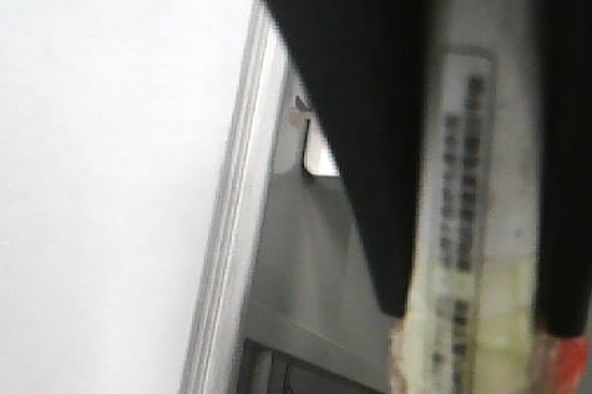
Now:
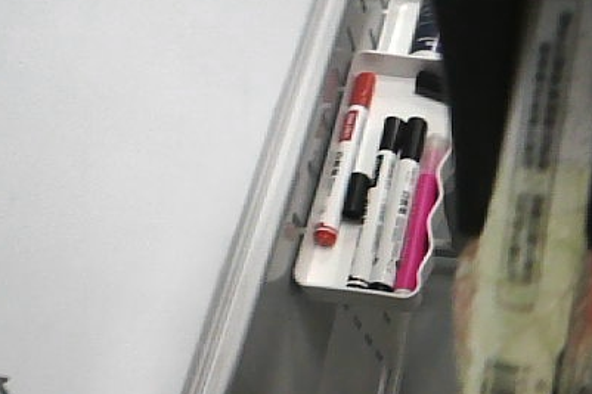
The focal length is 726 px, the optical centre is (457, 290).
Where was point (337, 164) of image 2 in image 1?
hidden
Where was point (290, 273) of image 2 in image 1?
[300, 163]
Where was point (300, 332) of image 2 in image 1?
[319, 224]
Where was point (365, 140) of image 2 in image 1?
hidden
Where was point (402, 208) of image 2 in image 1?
hidden
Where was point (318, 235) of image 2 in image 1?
hidden
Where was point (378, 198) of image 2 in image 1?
hidden
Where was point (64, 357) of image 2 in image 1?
[63, 277]
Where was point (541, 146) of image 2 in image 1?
moved
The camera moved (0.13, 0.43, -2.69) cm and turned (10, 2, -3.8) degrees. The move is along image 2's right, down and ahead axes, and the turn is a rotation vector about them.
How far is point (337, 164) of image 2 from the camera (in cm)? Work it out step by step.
Same point in image 1: hidden, so can't triangulate
Estimated depth: about 52.6 cm
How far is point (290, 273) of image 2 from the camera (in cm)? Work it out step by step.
Same point in image 1: (300, 163)
Lens distortion: small
Without the rotation = (300, 163) rotated by (-10, -2, 3.8) degrees = (281, 280)
Disparity in x = 281 - 290 = -9 px, too small to triangulate
Estimated depth: about 47.5 cm
